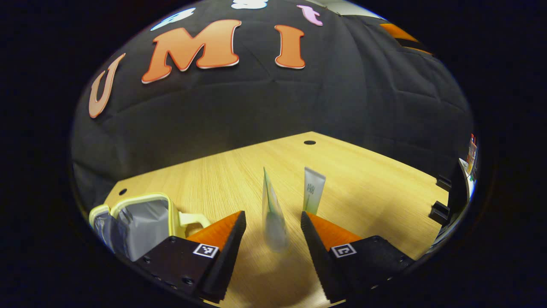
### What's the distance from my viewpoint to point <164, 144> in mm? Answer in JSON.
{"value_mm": 425}

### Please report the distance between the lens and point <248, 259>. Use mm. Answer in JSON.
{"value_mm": 155}

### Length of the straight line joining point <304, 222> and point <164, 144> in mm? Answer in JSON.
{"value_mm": 573}

